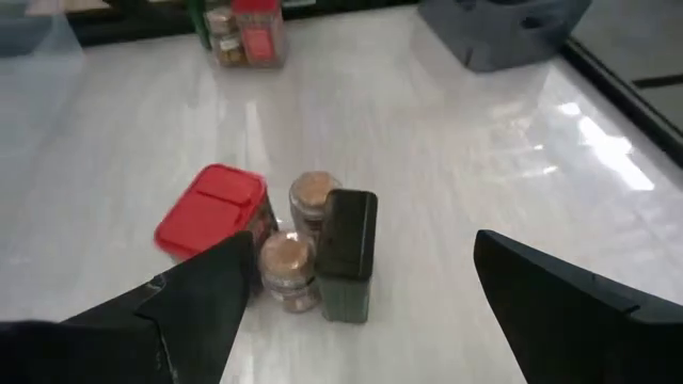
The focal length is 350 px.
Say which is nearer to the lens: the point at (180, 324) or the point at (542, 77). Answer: The point at (180, 324) is nearer.
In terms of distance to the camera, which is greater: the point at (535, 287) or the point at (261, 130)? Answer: the point at (261, 130)
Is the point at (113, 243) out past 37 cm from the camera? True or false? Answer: False.
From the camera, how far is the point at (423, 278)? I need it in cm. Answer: 27.0 cm or so.
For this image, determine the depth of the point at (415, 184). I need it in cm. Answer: Somewhere near 32.3 cm.
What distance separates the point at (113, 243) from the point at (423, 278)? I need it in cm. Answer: 25.8 cm
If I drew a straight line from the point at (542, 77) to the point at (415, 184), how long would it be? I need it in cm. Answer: Straight line: 23.6 cm.
